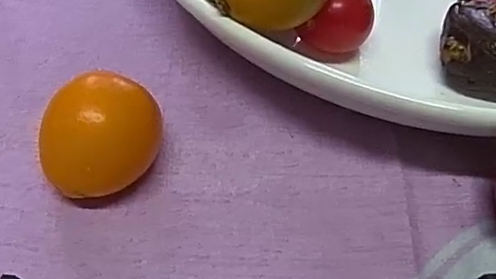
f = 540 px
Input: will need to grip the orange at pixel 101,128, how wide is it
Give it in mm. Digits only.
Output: 36
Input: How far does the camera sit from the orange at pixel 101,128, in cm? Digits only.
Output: 14.6
